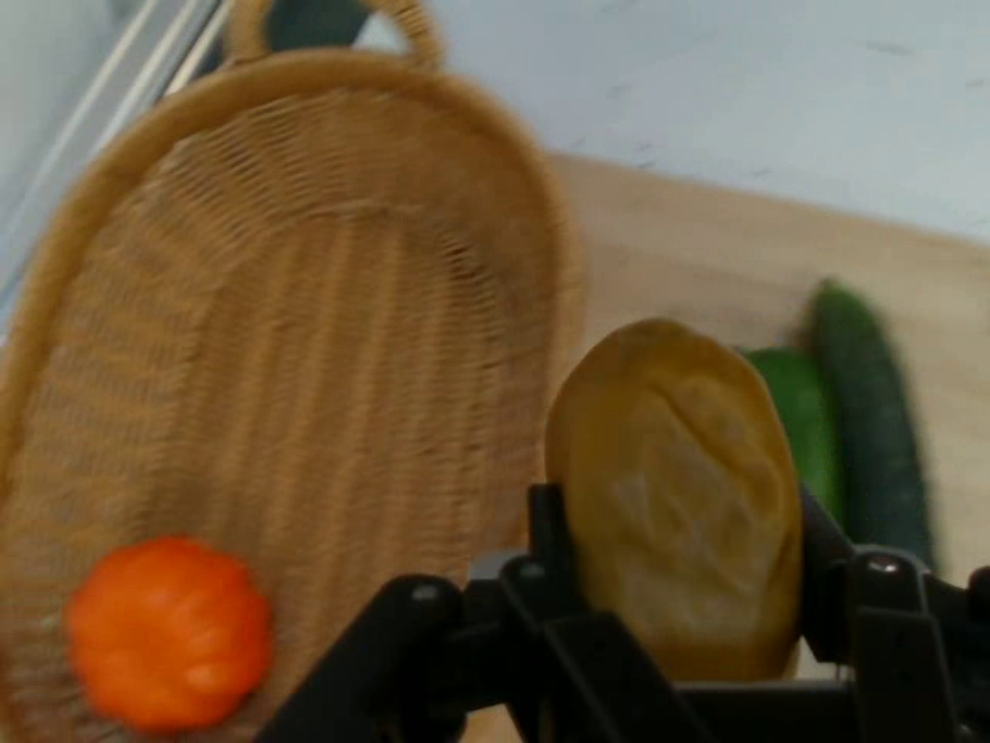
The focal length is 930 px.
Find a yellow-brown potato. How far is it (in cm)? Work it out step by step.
Location: (669, 455)
Edges: (574, 540), (794, 472)
Apparent size = sqrt((794 - 574)^2 + (540 - 472)^2) = 230 px
Actual size: about 3.8 cm
Distance = focal length * actual size / apparent size = 930 * 3.8 / 230 = 15.4 cm
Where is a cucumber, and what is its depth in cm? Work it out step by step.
Location: (882, 460)
Edges: (840, 433), (911, 419)
Apparent size = sqrt((911 - 840)^2 + (433 - 419)^2) = 72 px
Actual size: about 2.8 cm
Distance = focal length * actual size / apparent size = 930 * 2.8 / 72 = 36.2 cm
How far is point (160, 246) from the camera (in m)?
0.498
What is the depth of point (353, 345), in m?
0.483
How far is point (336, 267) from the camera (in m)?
0.503
